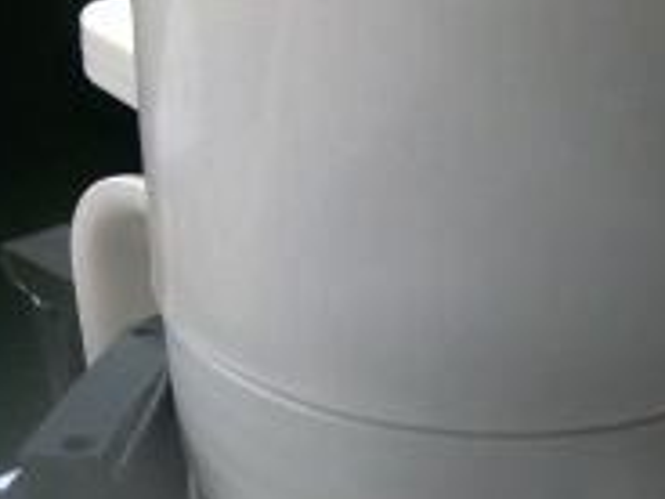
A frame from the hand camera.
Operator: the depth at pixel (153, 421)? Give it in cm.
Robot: About 7.3 centimetres.
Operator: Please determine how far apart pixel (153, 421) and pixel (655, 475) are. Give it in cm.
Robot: roughly 4.4 centimetres
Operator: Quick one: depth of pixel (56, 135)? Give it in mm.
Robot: It's 1317 millimetres away.
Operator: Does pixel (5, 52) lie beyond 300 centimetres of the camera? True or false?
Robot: False
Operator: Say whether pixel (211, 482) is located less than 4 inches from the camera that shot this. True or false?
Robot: True
